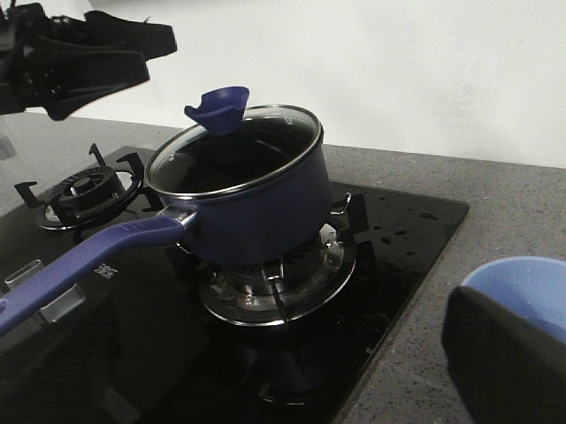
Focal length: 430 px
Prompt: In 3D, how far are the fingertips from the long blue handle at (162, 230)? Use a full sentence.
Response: The Euclidean distance from the gripper fingertips to the long blue handle at (162, 230) is 23.4 centimetres.

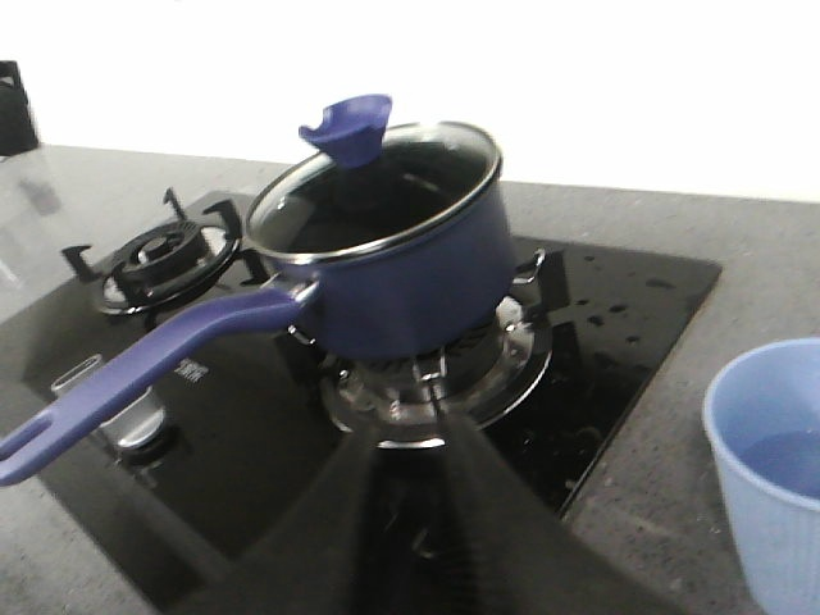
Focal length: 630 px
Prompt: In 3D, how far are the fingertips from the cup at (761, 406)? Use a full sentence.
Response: The Euclidean distance from the gripper fingertips to the cup at (761, 406) is 20.9 centimetres.

